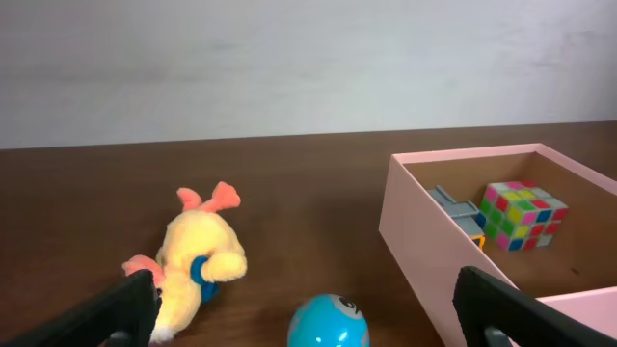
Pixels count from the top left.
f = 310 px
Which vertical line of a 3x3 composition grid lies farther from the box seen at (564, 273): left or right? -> Left.
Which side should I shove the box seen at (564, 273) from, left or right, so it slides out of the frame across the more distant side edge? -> Right.
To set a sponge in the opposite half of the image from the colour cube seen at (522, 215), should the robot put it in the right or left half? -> Left.
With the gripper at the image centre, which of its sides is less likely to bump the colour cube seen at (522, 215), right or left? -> Left.
